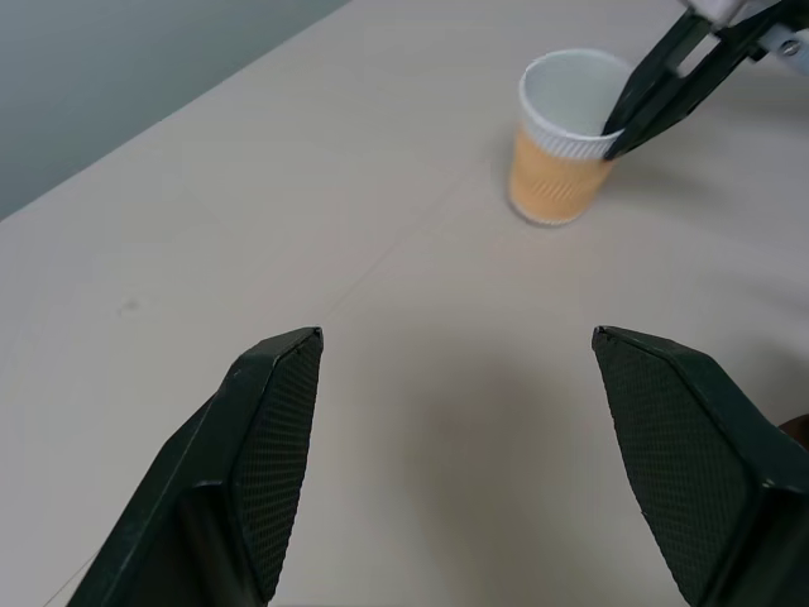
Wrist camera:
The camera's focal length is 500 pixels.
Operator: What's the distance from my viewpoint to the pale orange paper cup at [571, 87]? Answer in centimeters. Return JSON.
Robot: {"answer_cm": 30.3}
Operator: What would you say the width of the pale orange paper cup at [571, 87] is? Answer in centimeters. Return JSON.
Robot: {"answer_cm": 5.3}
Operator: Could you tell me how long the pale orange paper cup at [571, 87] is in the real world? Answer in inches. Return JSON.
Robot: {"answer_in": 4.2}
